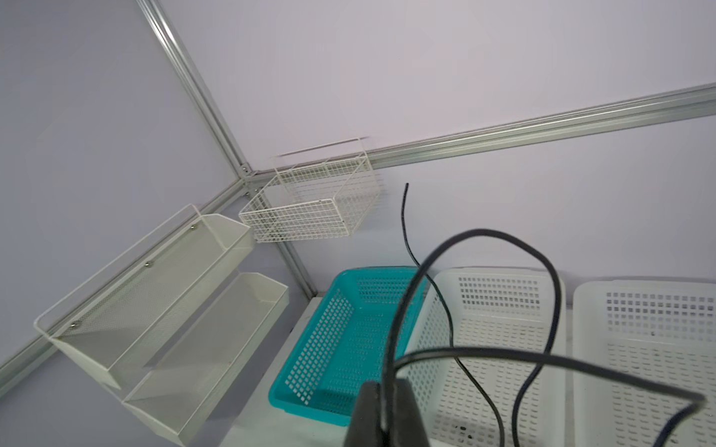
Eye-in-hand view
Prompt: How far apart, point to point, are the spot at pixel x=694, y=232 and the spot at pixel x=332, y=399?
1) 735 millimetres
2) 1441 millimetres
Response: 1)

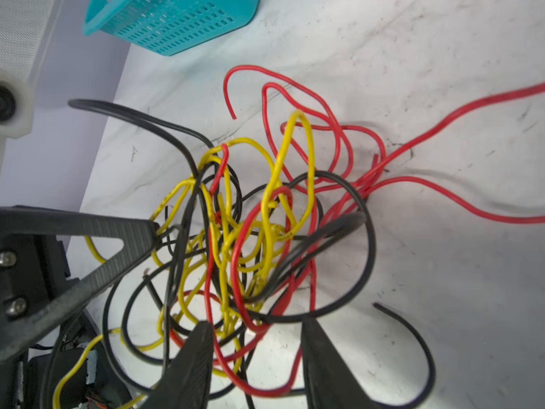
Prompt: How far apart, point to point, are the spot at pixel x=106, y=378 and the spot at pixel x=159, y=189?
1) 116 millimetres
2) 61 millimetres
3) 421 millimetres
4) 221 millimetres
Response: 4)

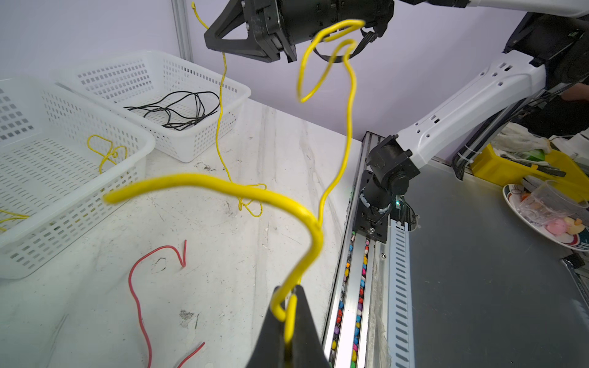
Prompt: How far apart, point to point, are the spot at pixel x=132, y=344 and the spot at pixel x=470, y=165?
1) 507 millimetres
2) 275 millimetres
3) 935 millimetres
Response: 3)

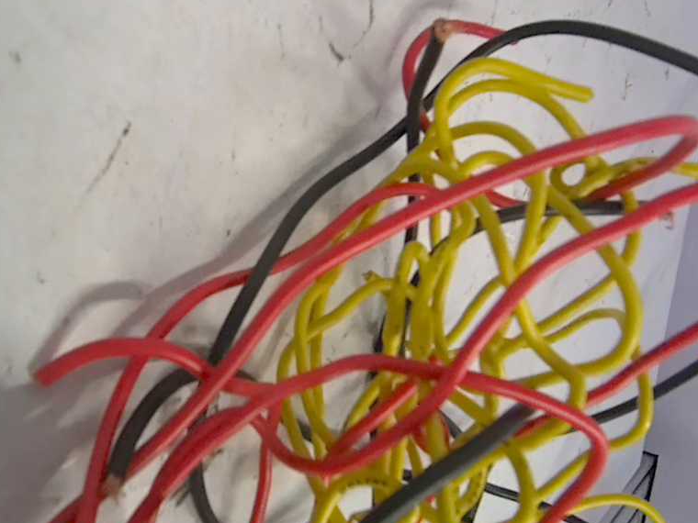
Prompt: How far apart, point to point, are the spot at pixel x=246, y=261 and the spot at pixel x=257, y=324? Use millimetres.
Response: 19 millimetres

